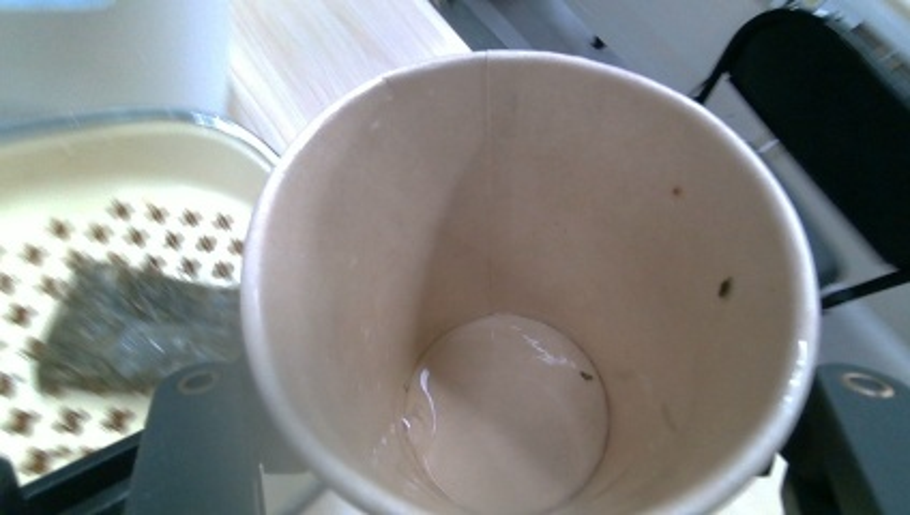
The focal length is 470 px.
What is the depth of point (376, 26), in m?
0.444
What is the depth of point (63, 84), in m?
0.198
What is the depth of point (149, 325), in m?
0.141
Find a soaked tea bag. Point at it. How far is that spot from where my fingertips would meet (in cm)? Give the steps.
Where the fingertips would meet: at (491, 284), depth ≈ 11.2 cm
Soaked tea bag: at (142, 325), depth ≈ 14.1 cm
Ahead = object depth - fingertip depth = 14.1 - 11.2 = 2.9 cm
Right of the fingertips ≈ -10.4 cm
Down from the fingertips ≈ 1.4 cm
Distance = √(ahead² + right² + down²) = √(2.9² + (-10.4)² + 1.4²) = 10.9 cm
